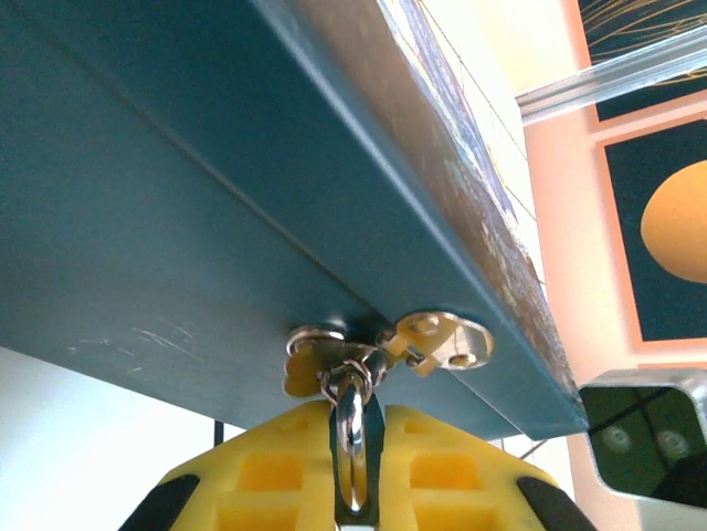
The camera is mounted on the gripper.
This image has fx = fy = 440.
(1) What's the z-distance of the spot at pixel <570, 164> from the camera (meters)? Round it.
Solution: 0.71 m
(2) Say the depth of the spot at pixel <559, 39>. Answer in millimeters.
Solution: 618 mm
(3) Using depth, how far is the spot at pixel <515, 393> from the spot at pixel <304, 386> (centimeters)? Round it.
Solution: 5 cm
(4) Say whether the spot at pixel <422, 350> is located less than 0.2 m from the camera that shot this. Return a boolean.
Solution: True
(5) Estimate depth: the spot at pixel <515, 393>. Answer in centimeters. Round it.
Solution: 10 cm
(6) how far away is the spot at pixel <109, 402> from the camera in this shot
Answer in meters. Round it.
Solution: 0.12 m
